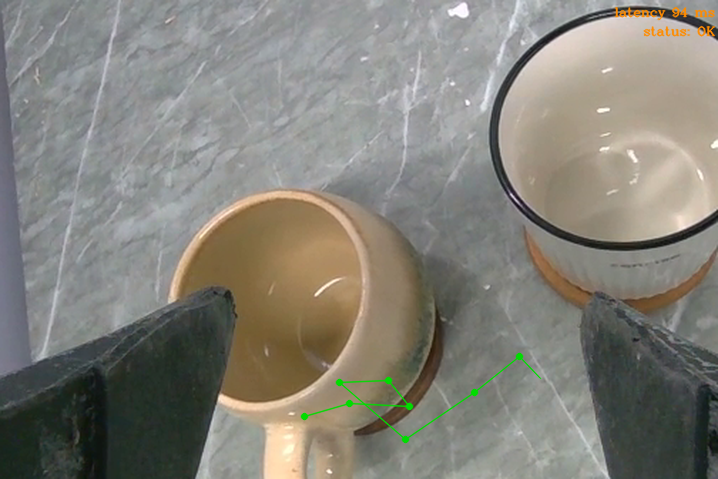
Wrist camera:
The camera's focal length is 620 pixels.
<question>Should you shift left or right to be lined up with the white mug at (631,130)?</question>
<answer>right</answer>
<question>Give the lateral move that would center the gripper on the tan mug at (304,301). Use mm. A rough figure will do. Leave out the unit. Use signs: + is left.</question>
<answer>+56</answer>
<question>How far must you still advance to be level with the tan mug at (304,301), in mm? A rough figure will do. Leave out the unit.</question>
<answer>82</answer>
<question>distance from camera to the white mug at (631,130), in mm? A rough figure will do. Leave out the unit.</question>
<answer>273</answer>
